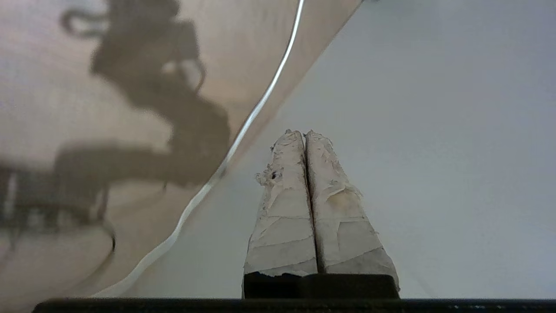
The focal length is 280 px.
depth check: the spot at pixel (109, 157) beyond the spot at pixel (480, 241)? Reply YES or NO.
YES

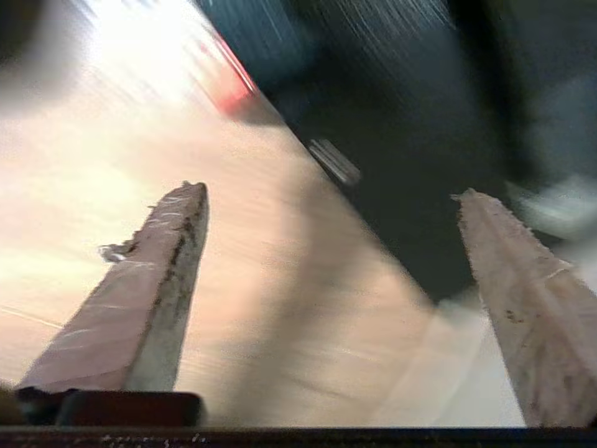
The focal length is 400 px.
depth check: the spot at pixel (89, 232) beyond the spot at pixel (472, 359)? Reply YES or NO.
NO

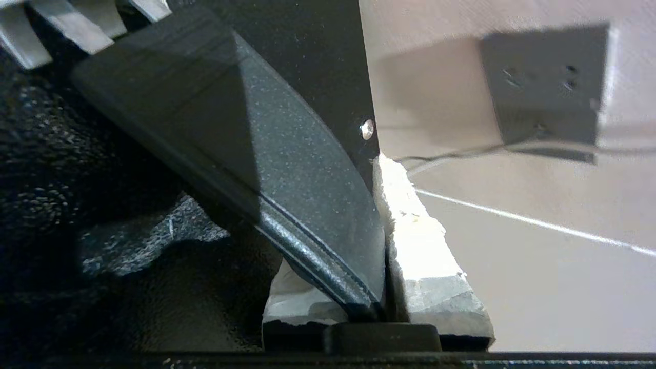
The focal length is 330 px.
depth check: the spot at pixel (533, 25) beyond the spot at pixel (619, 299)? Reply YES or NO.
NO

